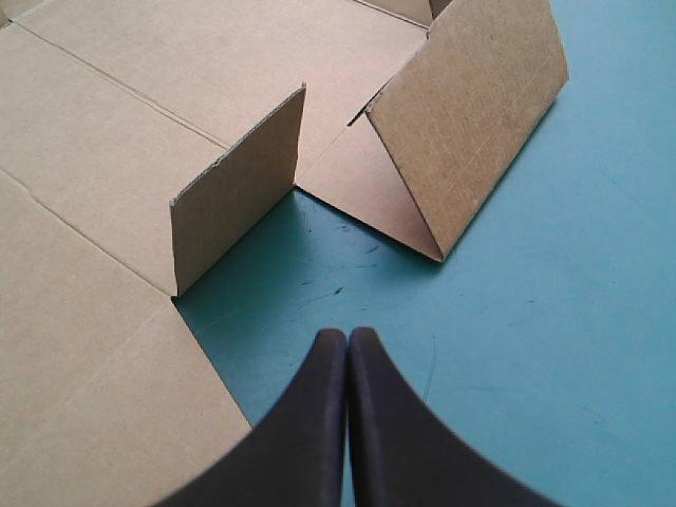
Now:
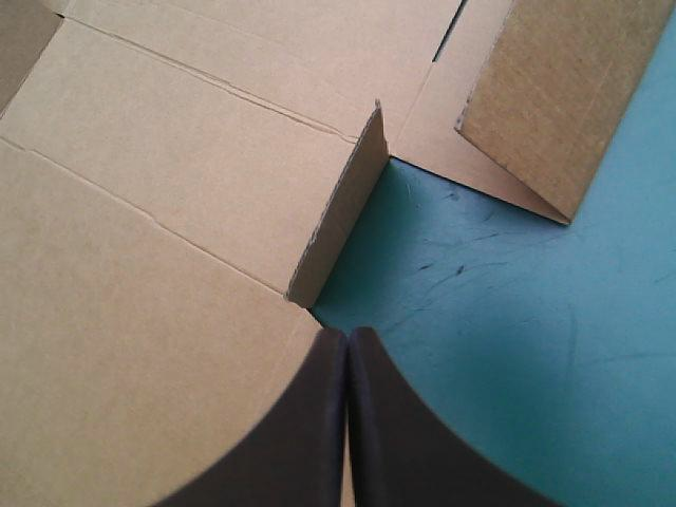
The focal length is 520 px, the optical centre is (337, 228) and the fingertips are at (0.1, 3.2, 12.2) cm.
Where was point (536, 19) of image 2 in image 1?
[439, 65]
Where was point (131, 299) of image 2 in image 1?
out of view
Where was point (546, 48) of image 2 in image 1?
[443, 92]
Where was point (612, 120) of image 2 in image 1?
[485, 186]
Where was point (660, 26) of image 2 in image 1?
[526, 133]
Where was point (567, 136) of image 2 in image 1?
[450, 175]
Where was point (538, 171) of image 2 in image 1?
[424, 190]
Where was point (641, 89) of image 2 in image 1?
[508, 176]
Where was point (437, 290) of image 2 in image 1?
[312, 306]
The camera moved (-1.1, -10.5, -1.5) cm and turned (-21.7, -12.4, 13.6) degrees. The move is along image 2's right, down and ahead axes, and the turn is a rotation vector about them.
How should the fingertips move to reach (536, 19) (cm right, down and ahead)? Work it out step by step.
Same point in image 1: (439, 65)
Lens distortion: small
Corrected for the turn = (439, 65) rotated by (21.7, 12.4, -13.6) degrees = (521, -262)
Parallax in y = -262 - 19 = -281 px
Pixels from centre = -262 - 228 = -490 px
Depth = (focal length · move down - pixels from centre · move ahead) / parallax = (520 · (-10.5) - (-490) · (-1.5)) / (-281) = (-5460 - 735) / (-281) = -6195 / (-281) = 22.0 cm
Right of the camera ≈ 8.3 cm
Down from the camera ≈ -8.8 cm
Offset = (right, down, depth) - fingertips = (8.3, -8.8, 22.0) - (0.1, 3.2, 12.2) = (8.2, -12.0, 9.8) cm
Would closing now pinch that exact spot? no
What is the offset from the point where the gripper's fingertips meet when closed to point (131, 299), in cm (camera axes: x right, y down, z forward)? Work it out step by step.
Same point in image 1: out of view, so can't triangulate
Depth by eye ≈ 34.5 cm
Right of the camera ≈ -13.5 cm
Down from the camera ≈ 4.6 cm
Offset = (right, down, depth) - fingertips = (-13.5, 4.6, 34.5) - (0.1, 3.2, 12.2) = (-13.6, 1.4, 22.3) cm
Would closing now pinch that exact spot? no
